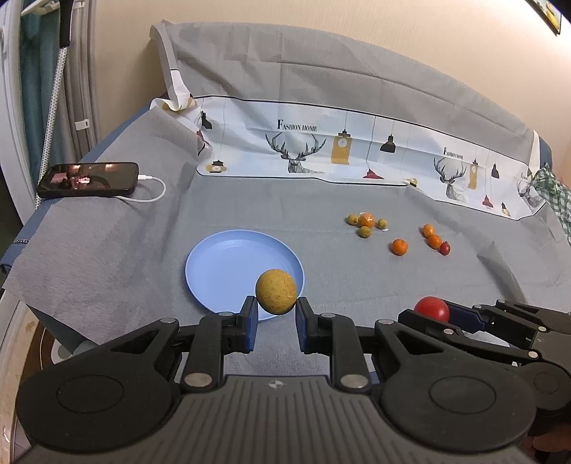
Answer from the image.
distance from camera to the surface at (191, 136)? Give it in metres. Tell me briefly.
0.535 metres, roughly.

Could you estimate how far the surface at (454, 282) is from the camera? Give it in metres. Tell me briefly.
Roughly 0.522 metres from the viewpoint.

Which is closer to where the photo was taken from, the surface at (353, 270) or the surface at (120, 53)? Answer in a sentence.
The surface at (353, 270) is the nearer one.

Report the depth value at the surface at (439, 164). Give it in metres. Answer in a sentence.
The surface at (439, 164) sits about 0.828 metres away.

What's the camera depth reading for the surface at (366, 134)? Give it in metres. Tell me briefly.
About 0.778 metres from the camera.

